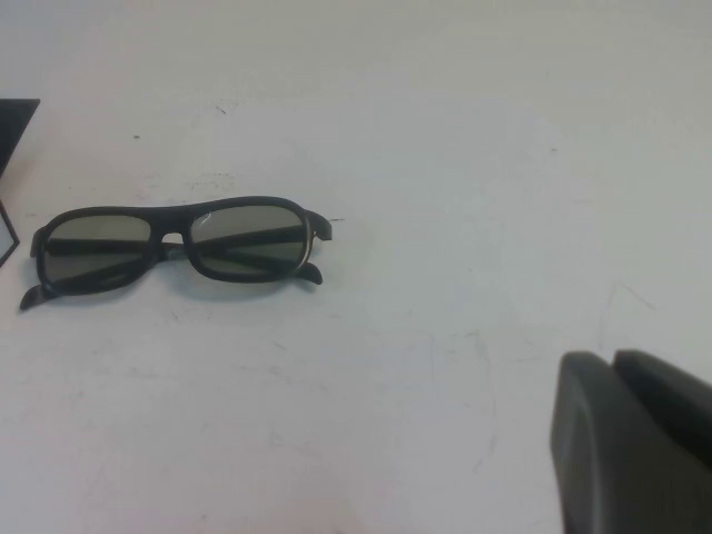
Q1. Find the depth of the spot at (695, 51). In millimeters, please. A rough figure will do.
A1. About 446 mm

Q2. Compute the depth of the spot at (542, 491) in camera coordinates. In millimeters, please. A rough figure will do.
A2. About 249 mm

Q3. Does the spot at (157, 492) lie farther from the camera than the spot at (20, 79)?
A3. Nope

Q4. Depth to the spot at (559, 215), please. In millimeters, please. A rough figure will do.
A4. About 344 mm

